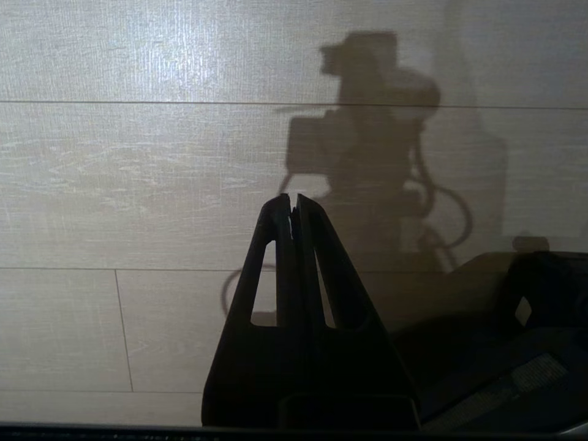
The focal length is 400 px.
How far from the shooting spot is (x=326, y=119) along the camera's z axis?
421 mm

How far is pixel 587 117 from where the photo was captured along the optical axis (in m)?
0.445

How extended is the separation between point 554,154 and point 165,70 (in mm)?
422

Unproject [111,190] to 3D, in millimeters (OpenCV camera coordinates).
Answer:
(-204, -34, 427)

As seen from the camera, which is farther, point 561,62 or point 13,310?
point 13,310

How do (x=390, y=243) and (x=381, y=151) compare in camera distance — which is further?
(x=390, y=243)

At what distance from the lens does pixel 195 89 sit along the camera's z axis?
0.397m

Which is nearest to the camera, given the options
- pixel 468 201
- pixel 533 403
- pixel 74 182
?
pixel 533 403

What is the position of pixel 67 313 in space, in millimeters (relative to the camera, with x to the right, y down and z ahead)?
(-291, 120, 482)

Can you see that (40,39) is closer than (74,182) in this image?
Yes

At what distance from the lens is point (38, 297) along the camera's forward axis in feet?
1.545

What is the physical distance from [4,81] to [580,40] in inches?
22.57

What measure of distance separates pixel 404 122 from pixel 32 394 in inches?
24.07

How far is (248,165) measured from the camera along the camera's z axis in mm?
431

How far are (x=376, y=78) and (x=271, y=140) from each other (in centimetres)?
12.3

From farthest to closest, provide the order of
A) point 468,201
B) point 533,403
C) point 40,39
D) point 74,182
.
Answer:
1. point 468,201
2. point 74,182
3. point 40,39
4. point 533,403

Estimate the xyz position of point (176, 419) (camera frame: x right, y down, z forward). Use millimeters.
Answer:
(-172, 290, 559)

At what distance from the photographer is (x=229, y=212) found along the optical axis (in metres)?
0.449

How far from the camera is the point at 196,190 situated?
436mm

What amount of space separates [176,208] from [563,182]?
0.434 meters

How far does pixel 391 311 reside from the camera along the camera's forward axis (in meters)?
0.518

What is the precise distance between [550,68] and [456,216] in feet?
0.562

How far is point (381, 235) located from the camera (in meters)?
0.477
